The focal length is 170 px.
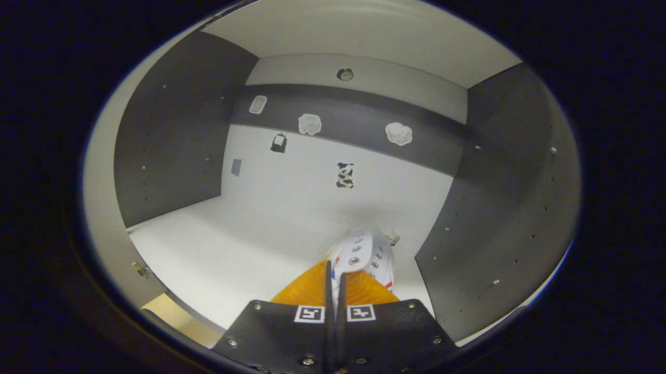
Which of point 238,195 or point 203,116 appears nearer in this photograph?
point 203,116

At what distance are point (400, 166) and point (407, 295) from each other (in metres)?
0.246

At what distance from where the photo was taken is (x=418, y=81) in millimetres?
222

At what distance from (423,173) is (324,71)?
0.287m

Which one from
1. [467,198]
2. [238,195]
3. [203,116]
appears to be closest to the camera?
[467,198]

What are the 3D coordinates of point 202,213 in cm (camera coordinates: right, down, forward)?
(-27.6, 5.5, 26.7)

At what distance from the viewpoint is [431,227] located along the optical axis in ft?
0.926

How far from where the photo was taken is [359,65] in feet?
0.759

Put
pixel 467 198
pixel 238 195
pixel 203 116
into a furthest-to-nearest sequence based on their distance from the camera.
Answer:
pixel 238 195 > pixel 203 116 > pixel 467 198

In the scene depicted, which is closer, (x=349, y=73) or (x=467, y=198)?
(x=467, y=198)

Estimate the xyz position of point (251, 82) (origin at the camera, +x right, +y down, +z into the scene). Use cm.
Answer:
(-18.9, -28.2, 26.9)

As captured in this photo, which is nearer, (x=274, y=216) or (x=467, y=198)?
(x=467, y=198)

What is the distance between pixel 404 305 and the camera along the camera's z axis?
2.46 inches

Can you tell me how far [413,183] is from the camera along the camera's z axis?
0.273 metres

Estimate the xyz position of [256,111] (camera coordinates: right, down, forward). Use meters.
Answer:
(-0.163, -0.188, 0.287)

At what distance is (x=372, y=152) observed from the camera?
0.903 feet

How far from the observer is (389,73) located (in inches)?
8.94

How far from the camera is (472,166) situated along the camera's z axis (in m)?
0.194

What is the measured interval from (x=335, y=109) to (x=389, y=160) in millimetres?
141

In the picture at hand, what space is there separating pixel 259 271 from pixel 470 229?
11.60 inches

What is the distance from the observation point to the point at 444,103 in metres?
0.223

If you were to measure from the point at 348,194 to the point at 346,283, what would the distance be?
21.3cm

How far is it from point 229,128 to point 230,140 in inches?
1.35
